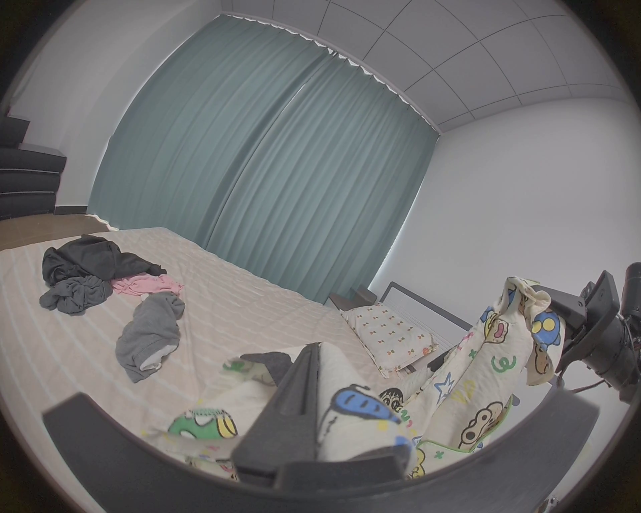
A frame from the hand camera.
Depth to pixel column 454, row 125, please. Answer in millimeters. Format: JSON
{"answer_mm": 1438}
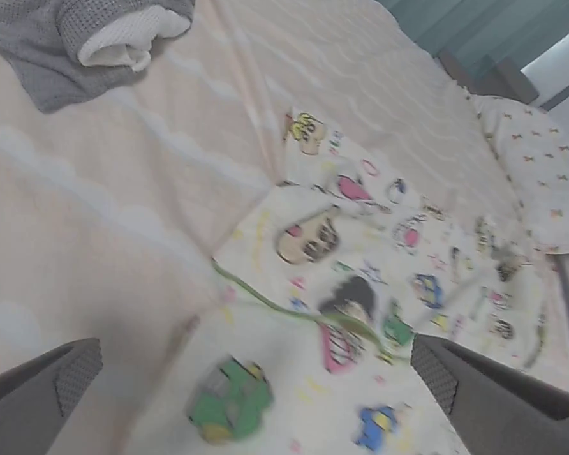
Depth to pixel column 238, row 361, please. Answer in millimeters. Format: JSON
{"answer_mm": 171}
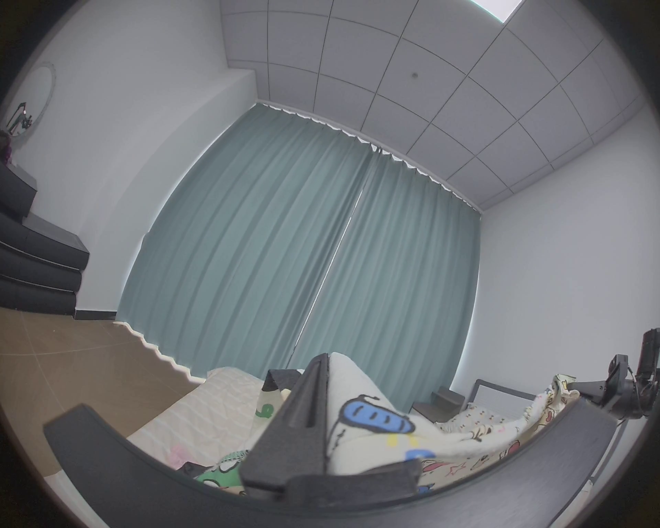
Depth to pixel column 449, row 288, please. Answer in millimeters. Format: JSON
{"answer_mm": 1620}
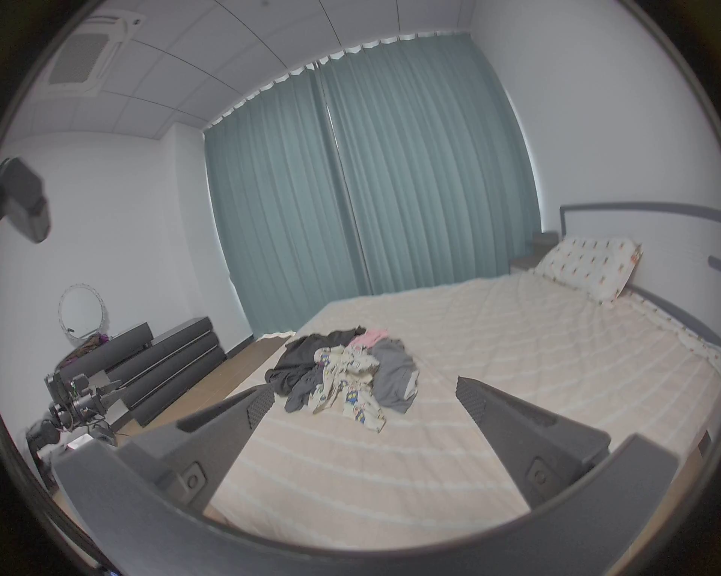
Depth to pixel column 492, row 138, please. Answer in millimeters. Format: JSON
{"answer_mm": 1192}
